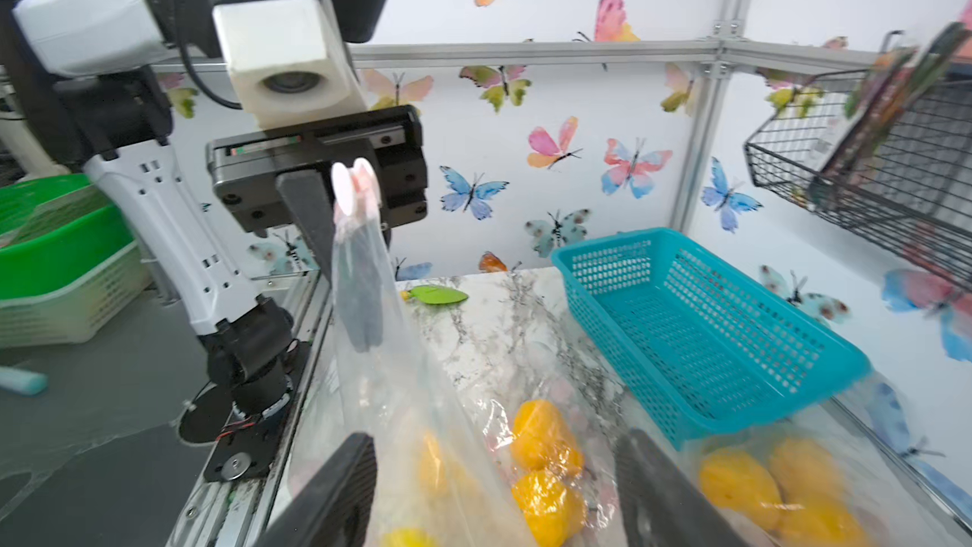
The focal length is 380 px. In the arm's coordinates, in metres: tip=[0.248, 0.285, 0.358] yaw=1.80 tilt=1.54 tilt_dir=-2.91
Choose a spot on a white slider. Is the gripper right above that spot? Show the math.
White slider: at (353, 182)
Going straight down, the gripper lands: below the image
Offset right in the image ≈ -0.056 m
Offset up in the image ≈ 0.084 m
Image right, in the arm's axes = (cos(yaw), sin(yaw)) = (cos(1.80), sin(1.80)) = (-0.227, 0.974)
Image up, in the arm's axes = (-sin(yaw), cos(yaw)) = (-0.974, -0.227)
Move = offset right × image right + offset up × image up = -0.056 × (-0.227, 0.974) + 0.084 × (-0.974, -0.227) = (-0.069, -0.074) m
Target = tip + move = (0.248, 0.285) + (-0.069, -0.074) = (0.179, 0.211) m
Length of the move = √((-0.069)² + (-0.074)²) = 0.101 m
Lined up (within 0.02 m)? 0.101 ≥ 0.02, so no
